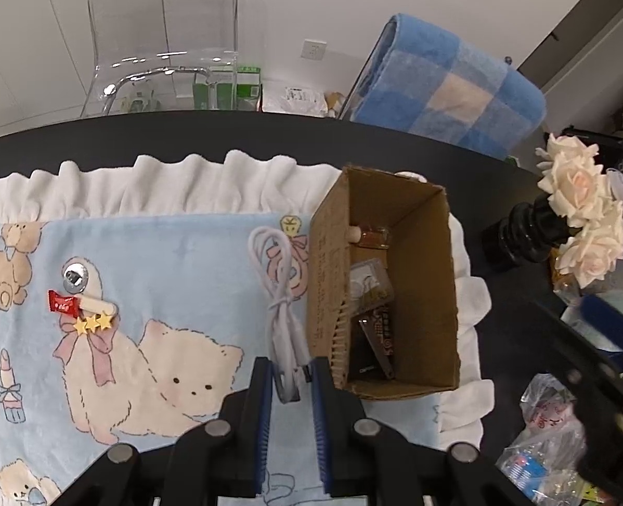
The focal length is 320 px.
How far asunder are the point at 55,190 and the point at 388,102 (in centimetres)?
64.9

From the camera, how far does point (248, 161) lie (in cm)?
40.8

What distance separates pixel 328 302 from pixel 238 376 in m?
0.140

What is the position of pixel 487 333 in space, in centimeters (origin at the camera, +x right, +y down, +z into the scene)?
(27.4, 11.7, 42.9)

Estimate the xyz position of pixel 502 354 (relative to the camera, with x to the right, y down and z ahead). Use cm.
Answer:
(30.9, 15.3, 42.5)

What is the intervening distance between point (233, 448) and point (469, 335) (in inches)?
16.71

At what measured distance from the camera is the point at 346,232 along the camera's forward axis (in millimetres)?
258

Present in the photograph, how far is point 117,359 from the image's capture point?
30.1 centimetres

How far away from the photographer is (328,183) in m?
0.431

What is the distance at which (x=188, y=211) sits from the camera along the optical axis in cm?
37.6

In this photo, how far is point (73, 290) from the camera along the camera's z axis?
310 mm

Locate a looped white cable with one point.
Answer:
[279, 304]

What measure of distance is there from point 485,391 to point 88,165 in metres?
0.642

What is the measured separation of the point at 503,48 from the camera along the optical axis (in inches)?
38.66

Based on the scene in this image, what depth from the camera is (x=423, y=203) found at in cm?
33.0

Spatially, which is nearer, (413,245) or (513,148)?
(413,245)

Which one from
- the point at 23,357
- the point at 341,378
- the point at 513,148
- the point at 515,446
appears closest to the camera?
the point at 341,378

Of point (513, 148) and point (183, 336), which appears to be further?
point (513, 148)
